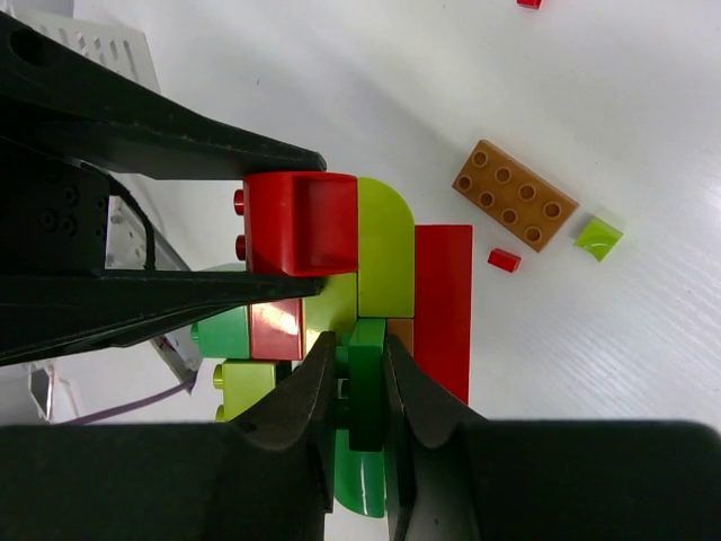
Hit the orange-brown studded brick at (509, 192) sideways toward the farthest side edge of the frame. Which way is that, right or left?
Left.

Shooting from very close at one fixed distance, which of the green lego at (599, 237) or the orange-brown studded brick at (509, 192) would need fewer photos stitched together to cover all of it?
The green lego.

